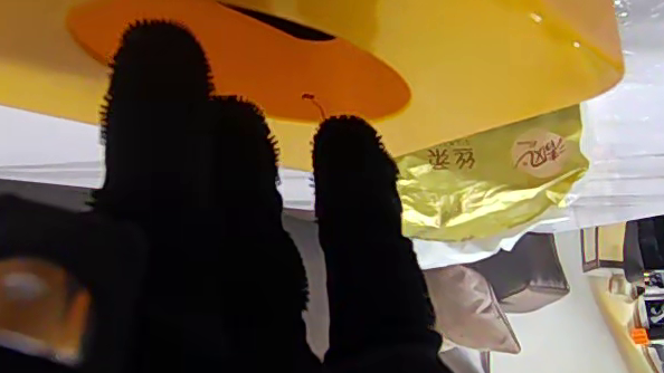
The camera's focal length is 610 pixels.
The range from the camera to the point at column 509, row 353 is 88 centimetres.
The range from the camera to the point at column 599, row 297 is 102 centimetres.
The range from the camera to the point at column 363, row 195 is 14 centimetres.
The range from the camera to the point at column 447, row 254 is 36 centimetres.
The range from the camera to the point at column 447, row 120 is 18 centimetres.
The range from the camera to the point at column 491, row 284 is 89 centimetres.
